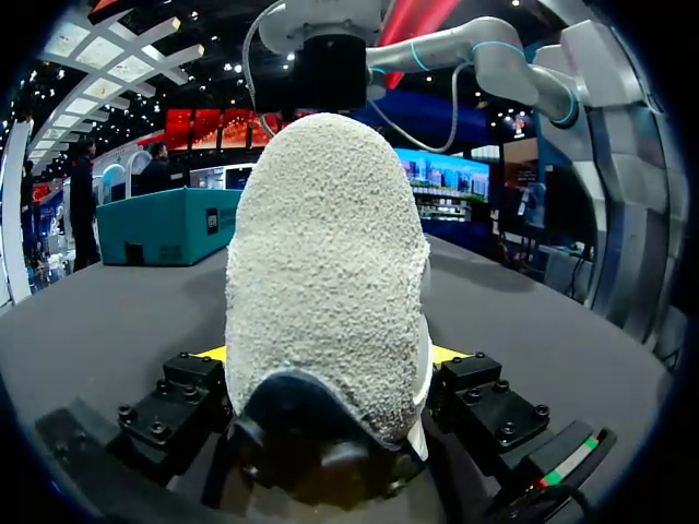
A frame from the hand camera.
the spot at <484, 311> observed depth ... 216 mm
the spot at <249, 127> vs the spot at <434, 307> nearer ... The spot at <434, 307>
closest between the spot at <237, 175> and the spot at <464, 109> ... The spot at <464, 109>
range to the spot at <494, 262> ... 421 mm
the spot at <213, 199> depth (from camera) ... 431 mm
